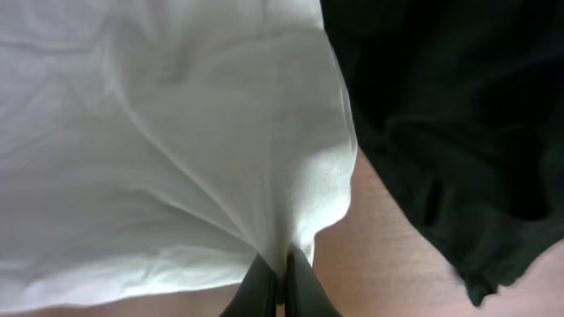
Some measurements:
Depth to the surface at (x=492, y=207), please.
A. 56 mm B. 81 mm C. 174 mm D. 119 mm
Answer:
C.
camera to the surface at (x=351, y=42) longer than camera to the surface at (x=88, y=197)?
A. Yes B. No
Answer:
B.
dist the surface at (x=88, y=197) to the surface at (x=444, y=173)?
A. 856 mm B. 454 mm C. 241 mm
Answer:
C.
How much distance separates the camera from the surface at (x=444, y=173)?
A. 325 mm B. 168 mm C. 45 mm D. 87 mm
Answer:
B.
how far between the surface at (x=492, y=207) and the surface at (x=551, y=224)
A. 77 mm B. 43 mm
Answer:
B.
